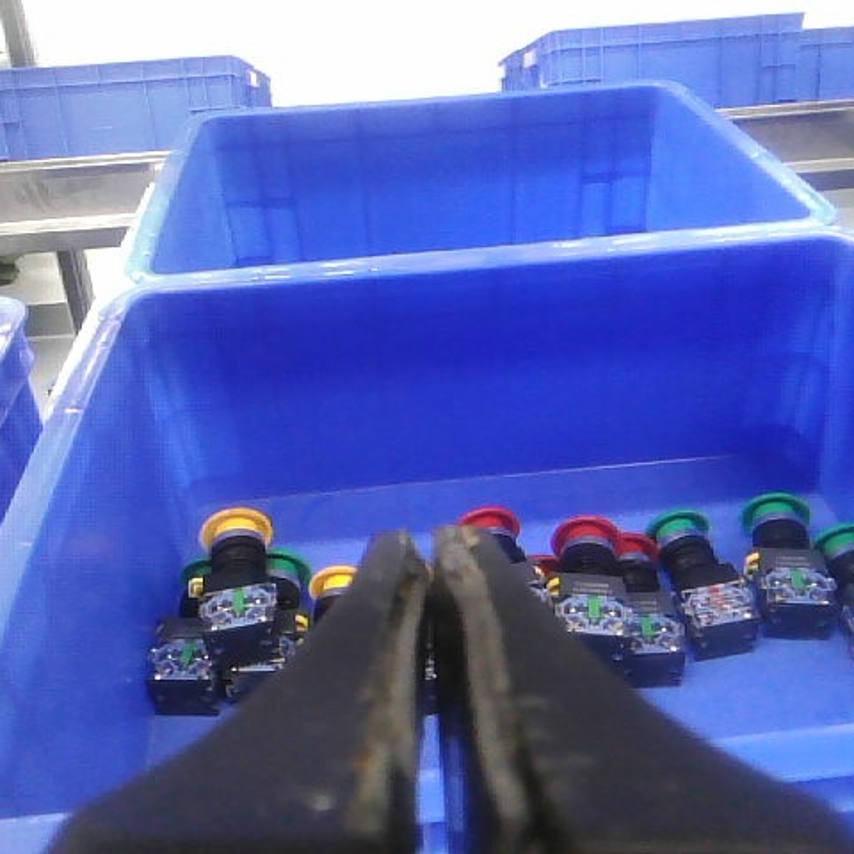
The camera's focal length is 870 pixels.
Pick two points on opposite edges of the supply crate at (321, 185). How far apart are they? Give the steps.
True size ≈ 43.0 cm
Edges: (147, 203), (775, 159)
Size in pixels = √((775 - 147)² + (203 - 159)²) = 630 px
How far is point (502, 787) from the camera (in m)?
0.066
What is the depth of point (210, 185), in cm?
73.6
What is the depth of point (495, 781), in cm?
6.7
